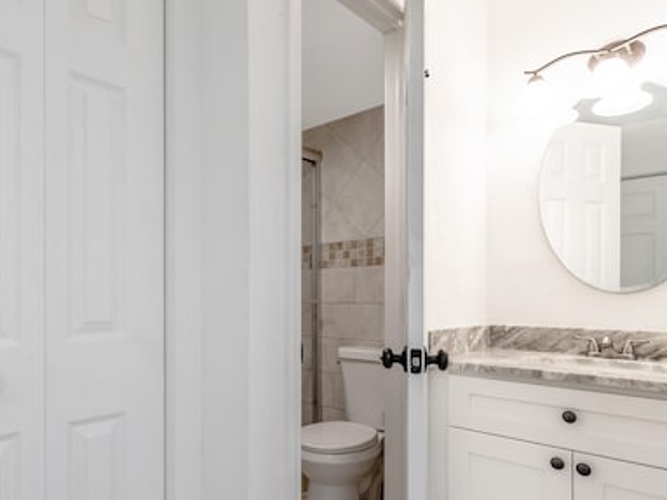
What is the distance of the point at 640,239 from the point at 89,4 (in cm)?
204

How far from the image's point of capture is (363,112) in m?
3.21

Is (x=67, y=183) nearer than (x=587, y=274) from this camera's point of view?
Yes

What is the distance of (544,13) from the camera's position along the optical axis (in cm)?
231

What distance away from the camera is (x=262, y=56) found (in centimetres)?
120

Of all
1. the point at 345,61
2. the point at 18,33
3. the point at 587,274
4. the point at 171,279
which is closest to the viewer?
the point at 18,33

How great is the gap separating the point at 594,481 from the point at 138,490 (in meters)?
1.34

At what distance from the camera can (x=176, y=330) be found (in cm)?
114

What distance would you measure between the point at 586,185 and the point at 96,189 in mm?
1942

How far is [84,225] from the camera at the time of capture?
1.00 m

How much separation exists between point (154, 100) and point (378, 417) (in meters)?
2.05

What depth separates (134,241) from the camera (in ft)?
3.58

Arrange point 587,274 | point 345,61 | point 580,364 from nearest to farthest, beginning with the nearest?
point 580,364 < point 587,274 < point 345,61

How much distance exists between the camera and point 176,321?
3.76 feet

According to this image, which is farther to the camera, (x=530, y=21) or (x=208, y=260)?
(x=530, y=21)

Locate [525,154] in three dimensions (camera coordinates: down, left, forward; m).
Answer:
(-0.41, -0.82, 2.28)

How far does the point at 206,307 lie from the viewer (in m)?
1.19

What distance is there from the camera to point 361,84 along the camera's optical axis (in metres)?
2.86

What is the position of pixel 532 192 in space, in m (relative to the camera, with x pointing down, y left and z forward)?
(-0.24, -0.84, 2.26)

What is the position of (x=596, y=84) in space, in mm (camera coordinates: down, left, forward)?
(-653, -1031, 2162)

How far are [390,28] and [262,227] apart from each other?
121 cm

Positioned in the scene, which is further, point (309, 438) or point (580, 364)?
point (309, 438)

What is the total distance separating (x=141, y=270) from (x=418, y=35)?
86 cm
